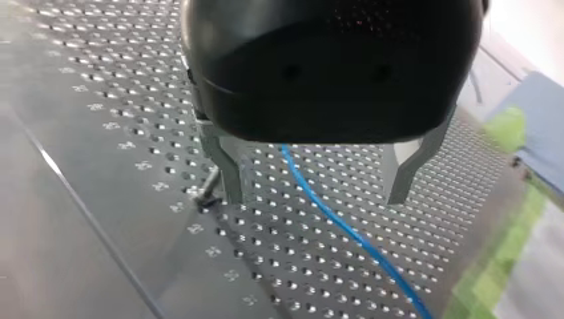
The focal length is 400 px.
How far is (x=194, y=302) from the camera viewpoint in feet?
0.797

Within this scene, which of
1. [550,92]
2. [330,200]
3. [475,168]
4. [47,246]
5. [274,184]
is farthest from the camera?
[550,92]

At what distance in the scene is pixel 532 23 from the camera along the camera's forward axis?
3.317 ft

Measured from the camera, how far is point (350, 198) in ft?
1.286

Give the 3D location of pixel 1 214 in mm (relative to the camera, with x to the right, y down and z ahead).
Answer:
(-154, 23, 219)

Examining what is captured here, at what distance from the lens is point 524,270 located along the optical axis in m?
0.483

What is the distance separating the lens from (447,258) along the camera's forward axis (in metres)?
0.412

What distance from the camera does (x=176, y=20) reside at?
441mm

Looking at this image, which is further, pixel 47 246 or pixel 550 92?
pixel 550 92

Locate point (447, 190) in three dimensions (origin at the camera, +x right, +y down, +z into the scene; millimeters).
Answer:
(204, 24, 513)

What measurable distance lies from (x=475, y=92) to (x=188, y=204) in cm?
77.4

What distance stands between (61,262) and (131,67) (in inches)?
7.61

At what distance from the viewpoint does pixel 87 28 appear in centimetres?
35.5

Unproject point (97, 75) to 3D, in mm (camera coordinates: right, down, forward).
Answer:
(-151, -78, 324)

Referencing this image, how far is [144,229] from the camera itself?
25.7 centimetres

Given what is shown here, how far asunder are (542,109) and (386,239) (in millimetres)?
698

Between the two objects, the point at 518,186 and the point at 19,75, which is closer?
the point at 19,75

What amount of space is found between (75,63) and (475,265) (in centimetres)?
42.7

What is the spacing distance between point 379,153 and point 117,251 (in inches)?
13.07

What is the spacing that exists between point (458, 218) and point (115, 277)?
39.1cm

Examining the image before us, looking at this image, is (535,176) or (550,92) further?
(550,92)

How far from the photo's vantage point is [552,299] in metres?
0.482

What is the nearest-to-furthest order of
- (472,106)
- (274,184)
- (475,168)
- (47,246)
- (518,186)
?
(47,246) → (274,184) → (475,168) → (518,186) → (472,106)
